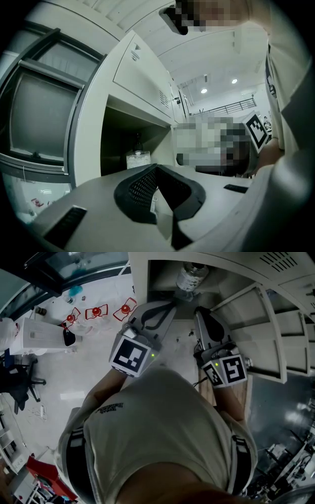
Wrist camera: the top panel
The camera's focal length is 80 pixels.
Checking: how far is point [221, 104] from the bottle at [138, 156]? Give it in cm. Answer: 705.4
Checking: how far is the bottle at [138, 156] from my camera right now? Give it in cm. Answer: 19.0
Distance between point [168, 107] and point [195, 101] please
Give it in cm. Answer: 698.6
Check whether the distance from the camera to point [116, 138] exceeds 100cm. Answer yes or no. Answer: No.
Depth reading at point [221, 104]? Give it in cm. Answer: 482.2
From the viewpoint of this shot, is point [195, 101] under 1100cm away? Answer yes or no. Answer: Yes.
